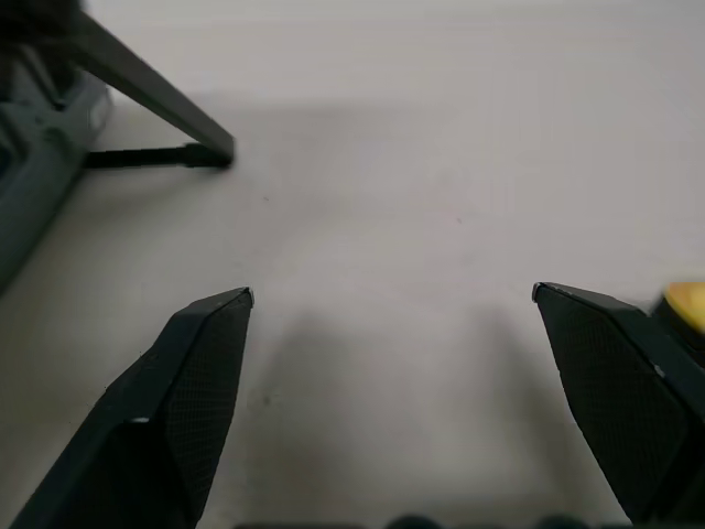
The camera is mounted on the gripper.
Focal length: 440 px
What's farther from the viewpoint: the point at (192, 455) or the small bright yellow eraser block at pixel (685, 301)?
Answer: the small bright yellow eraser block at pixel (685, 301)
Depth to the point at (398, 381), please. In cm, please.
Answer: 11.1 centimeters
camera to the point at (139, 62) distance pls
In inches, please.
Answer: 4.6 inches
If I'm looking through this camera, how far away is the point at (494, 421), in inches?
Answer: 4.0 inches
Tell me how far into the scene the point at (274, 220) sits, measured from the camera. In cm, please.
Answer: 15.2 centimeters
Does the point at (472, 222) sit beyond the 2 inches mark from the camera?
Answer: yes
